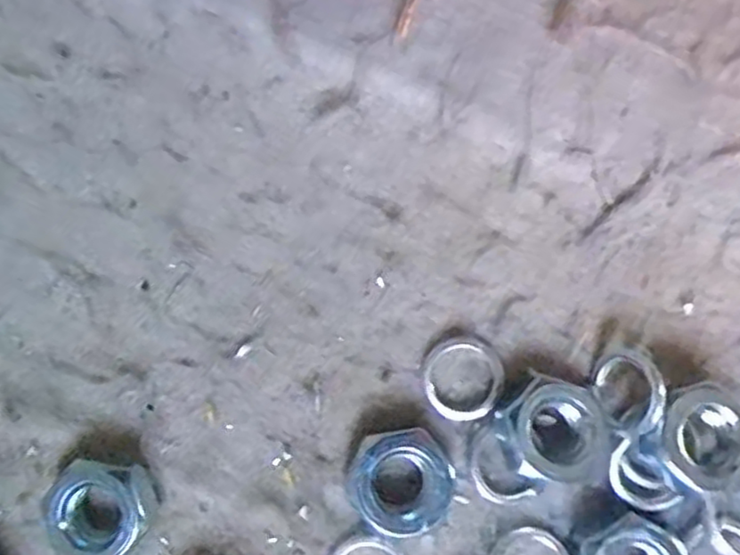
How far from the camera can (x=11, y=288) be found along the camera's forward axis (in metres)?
0.114

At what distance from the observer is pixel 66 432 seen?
0.114m

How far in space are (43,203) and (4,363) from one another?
2.8 cm

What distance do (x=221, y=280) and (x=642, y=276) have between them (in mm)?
73

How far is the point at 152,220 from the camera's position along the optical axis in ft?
0.383

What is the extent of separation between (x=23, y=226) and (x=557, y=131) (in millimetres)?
94

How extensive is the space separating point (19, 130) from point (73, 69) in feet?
0.047

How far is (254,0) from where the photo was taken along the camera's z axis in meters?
0.115

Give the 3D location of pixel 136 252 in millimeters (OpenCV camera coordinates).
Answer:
(-41, -4, 116)

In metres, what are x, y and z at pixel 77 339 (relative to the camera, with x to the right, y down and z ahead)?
(-0.051, 0.011, 0.115)

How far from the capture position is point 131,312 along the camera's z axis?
116mm

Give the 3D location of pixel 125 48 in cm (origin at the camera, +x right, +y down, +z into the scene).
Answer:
(-4.3, -4.0, 11.6)

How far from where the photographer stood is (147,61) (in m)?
0.117

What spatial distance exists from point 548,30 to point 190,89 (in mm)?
63

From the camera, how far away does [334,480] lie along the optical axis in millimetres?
117

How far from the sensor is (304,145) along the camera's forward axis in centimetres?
11.9

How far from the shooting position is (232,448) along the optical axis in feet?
0.380

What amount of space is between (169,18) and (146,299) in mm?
49
